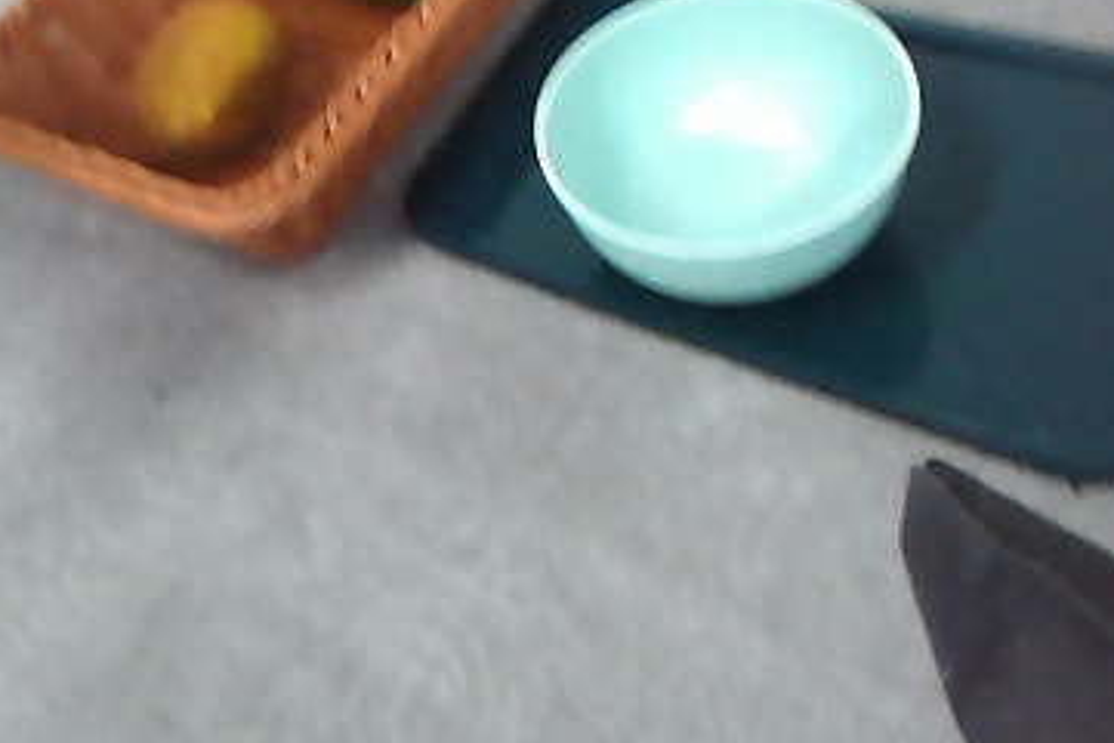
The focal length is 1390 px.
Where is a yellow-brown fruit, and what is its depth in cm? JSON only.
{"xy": [208, 72], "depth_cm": 54.2}
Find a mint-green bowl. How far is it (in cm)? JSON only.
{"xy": [729, 137], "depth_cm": 49.7}
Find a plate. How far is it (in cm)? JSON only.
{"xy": [1109, 242], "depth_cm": 44.0}
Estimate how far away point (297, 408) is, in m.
0.485
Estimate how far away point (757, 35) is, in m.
0.486
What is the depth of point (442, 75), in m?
0.563
